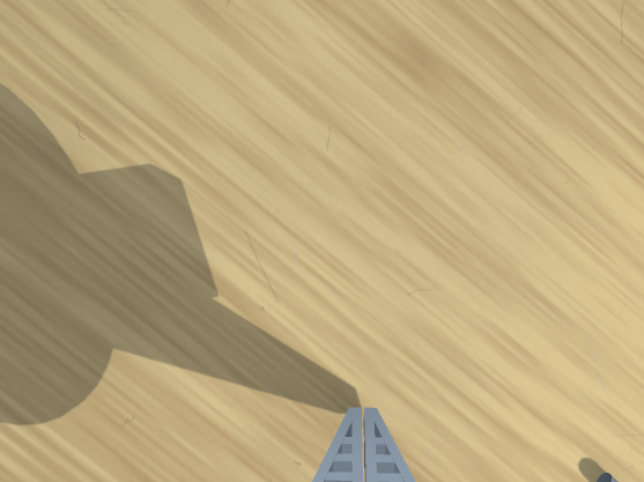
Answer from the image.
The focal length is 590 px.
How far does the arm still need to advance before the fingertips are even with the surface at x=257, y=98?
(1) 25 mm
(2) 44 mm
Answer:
1
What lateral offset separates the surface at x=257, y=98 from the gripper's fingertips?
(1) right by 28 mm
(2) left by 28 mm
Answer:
2
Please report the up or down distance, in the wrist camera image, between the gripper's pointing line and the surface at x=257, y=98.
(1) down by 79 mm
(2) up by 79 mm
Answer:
2
